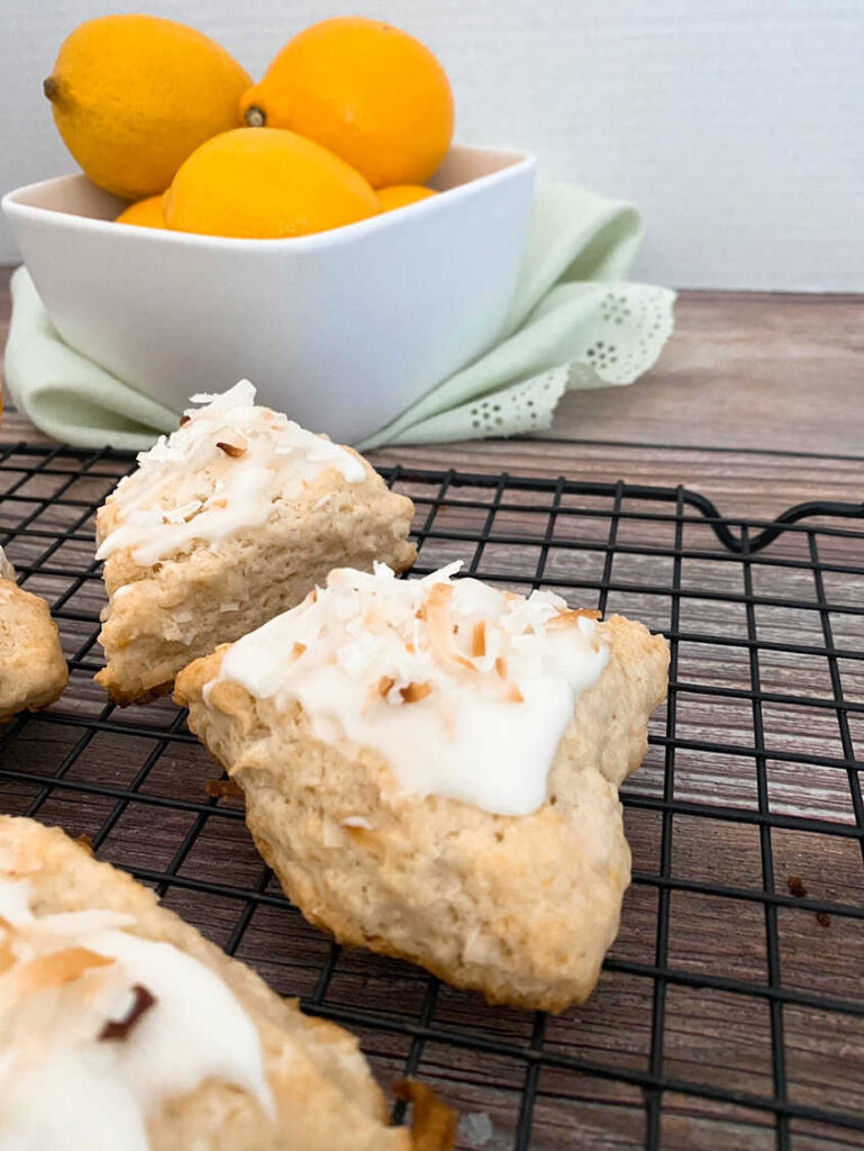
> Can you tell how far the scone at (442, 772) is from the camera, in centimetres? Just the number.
29.0
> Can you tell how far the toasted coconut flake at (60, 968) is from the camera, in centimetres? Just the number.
26.0
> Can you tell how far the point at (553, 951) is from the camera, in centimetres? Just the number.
27.8
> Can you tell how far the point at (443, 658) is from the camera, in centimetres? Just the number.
30.3
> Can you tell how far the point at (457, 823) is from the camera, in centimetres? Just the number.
28.8
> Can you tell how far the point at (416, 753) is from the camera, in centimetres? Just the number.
29.3
